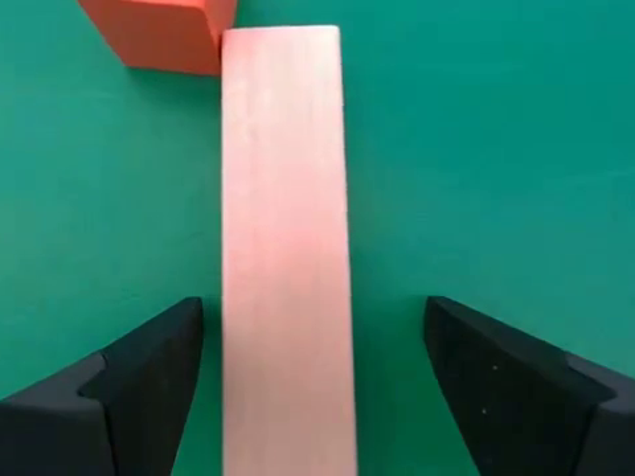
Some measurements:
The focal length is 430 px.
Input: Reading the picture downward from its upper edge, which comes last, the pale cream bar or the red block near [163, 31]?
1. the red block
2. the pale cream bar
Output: 2
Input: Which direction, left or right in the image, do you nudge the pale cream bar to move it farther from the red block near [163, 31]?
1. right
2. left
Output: 1
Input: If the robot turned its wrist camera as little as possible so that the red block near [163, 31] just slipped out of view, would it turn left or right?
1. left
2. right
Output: 2
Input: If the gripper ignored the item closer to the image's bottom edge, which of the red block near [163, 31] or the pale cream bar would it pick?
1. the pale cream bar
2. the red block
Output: 2
